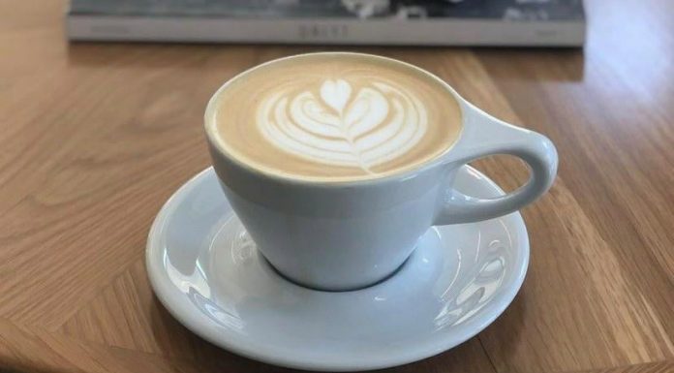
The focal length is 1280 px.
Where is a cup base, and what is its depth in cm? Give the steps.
Pixel: (337, 290)
Opposite edges: (277, 274), (409, 261)
Size in the image = √((409 - 277)² + (274 - 261)²) = 133 px
Physical size ≈ 5.0 cm
Distance = focal length × physical size / size in the image = 1280 × 5.0 / 133 = 48.1 cm
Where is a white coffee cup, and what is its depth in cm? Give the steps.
Pixel: (374, 207)
Opposite edges: (246, 228), (554, 167)
Size in the image = √((554 - 246)² + (228 - 167)²) = 314 px
Physical size ≈ 11.2 cm
Distance = focal length × physical size / size in the image = 1280 × 11.2 / 314 = 45.7 cm
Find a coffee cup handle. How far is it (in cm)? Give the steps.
Pixel: (494, 143)
Opposite edges: (434, 224), (535, 132)
Size in the image = √((535 - 434)² + (224 - 132)²) = 137 px
Physical size ≈ 4.9 cm
Distance = focal length × physical size / size in the image = 1280 × 4.9 / 137 = 45.8 cm
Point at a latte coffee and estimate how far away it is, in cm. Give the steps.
Pixel: (334, 117)
Opposite edges: (206, 117), (460, 117)
Size in the image = 460 - 206 = 254 px
Physical size ≈ 9.4 cm
Distance = focal length × physical size / size in the image = 1280 × 9.4 / 254 = 47.4 cm
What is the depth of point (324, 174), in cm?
44.4
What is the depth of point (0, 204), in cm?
53.4
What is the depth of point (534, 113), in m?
0.618
